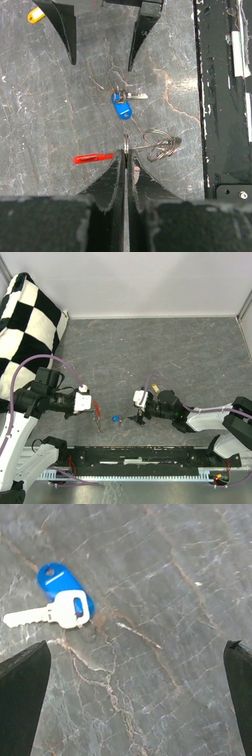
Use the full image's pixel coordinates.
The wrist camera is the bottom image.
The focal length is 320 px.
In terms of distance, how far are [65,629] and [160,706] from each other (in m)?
0.077

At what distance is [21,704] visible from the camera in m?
0.116

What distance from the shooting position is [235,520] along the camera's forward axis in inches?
9.78

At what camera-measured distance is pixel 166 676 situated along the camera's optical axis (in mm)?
207

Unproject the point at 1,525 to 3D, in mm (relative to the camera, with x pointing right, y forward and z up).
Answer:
(-87, 223, 73)

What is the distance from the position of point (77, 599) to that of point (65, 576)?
1.9cm

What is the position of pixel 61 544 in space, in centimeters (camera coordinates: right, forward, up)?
(-4.5, 22.4, 6.0)

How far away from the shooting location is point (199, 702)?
205mm

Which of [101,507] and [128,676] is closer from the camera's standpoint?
[128,676]

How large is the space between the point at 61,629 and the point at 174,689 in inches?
3.22

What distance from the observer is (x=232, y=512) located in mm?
251

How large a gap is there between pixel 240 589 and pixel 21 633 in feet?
0.513

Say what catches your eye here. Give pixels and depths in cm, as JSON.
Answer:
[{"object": "blue cap", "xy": [56, 580], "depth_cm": 21.3}]

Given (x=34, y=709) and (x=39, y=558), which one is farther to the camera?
(x=39, y=558)

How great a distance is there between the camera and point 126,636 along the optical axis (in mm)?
211

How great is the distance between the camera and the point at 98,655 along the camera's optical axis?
0.206 meters

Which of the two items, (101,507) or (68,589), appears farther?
(101,507)

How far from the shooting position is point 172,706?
0.663 feet
